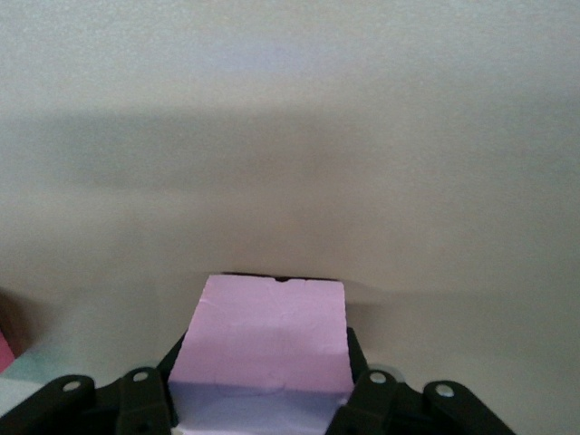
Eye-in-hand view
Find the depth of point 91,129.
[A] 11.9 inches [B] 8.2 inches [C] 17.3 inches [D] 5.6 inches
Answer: D
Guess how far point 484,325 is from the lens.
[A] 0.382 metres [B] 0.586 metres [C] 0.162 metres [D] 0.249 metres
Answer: C
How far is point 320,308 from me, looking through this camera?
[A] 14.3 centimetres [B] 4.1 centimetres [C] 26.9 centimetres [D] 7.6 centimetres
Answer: A
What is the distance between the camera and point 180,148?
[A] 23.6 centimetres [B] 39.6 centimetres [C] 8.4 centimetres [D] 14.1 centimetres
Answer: D
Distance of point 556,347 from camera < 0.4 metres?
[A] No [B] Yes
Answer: B
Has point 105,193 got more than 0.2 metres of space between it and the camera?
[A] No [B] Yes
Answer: A
